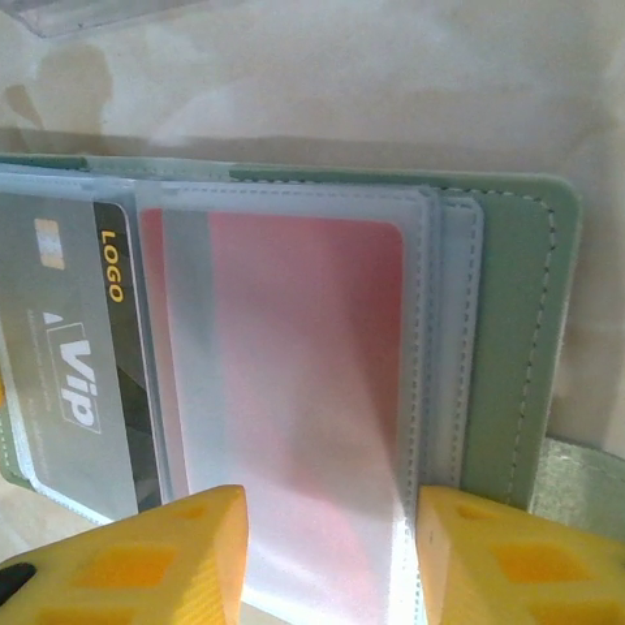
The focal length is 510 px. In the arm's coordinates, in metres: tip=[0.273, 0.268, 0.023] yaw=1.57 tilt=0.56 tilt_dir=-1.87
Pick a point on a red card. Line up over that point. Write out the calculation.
Red card: at (291, 378)
Going straight down, the gripper lands at: (337, 506)
Error right in the picture ≈ -0.009 m
Error up in the picture ≈ 0.025 m
Picture right, in the arm's axes = (cos(yaw), sin(yaw)) = (cos(1.57), sin(1.57)) = (0.001, 1.000)
Picture up, in the arm's axes = (-sin(yaw), cos(yaw)) = (-1.000, 0.001)
Move = error right × picture right + error up × picture up = -0.009 × (0.001, 1.000) + 0.025 × (-1.000, 0.001) = (-0.025, -0.009) m
New position = tip + move = (0.273, 0.268) + (-0.025, -0.009) = (0.248, 0.259) m
Length of the move = √((-0.025)² + (-0.009)²) = 0.027 m
Lined up already (within 0.02 m)? 0.027 ≥ 0.02, so no
